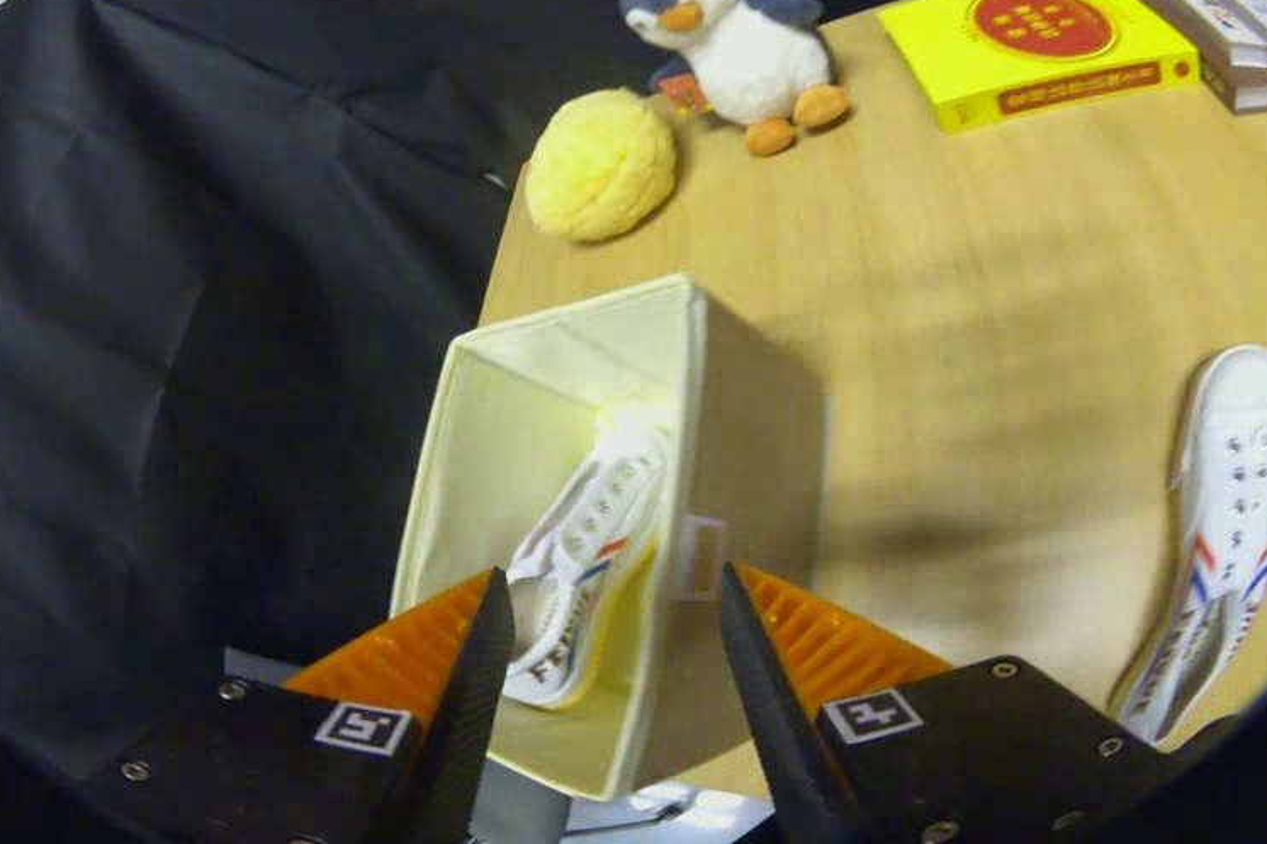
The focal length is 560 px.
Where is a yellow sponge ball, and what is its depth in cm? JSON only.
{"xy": [605, 155], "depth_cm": 45.9}
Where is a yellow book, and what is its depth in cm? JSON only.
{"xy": [1004, 70], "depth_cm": 27.5}
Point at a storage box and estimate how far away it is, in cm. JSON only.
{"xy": [642, 355], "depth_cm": 30.5}
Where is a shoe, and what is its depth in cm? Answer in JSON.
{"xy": [596, 525], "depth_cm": 33.0}
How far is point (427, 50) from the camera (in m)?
0.736
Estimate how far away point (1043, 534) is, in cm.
20.8
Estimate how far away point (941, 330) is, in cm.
29.9
